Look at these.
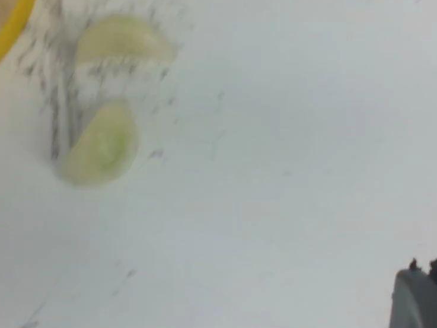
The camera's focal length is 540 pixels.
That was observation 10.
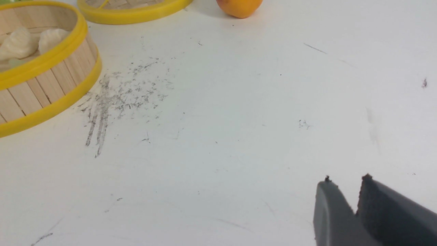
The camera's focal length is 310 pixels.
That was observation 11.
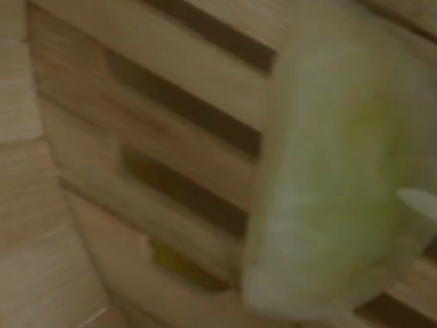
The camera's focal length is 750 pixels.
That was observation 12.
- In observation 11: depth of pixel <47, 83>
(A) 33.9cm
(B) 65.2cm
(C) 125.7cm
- (A)
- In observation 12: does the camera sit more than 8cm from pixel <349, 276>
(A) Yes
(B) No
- (A)
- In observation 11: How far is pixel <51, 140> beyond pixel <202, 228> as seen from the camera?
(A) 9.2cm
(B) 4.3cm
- (A)
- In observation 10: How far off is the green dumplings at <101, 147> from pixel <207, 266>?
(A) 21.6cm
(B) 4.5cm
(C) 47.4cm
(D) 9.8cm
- (D)
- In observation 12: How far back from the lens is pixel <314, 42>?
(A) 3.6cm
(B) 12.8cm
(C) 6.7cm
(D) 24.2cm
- (B)
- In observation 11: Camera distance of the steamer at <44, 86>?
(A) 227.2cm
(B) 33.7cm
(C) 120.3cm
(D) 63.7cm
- (B)
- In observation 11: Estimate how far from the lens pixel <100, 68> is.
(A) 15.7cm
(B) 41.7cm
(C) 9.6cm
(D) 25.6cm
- (B)
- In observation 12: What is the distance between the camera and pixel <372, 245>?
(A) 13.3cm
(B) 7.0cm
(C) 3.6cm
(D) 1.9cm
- (A)
